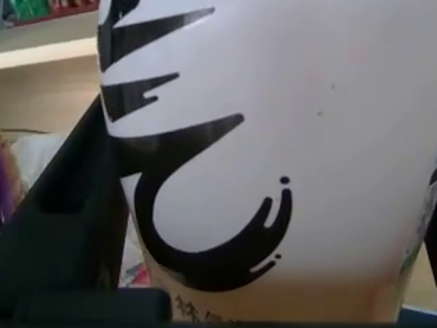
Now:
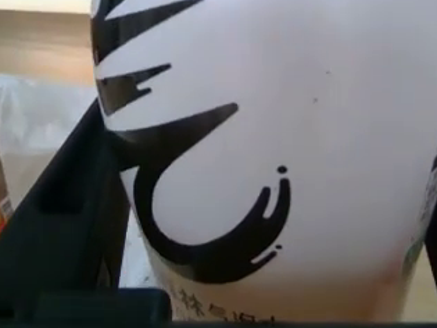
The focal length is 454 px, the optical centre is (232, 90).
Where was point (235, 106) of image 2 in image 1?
moved
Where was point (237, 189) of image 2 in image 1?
moved
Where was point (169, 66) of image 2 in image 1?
moved
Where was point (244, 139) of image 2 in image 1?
moved
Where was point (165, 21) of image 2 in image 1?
moved
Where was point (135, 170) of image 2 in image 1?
on the gripper
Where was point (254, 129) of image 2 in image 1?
moved
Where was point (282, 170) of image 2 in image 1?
moved
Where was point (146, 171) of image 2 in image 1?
on the gripper
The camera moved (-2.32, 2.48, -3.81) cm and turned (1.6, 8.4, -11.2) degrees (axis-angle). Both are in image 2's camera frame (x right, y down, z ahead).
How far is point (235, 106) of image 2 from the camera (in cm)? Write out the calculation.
Same point in image 1: it moved, so can't triangulate
Estimated depth ~ 6.7 cm
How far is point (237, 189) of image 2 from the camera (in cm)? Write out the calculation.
Same point in image 1: it moved, so can't triangulate
Estimated depth ~ 7.2 cm
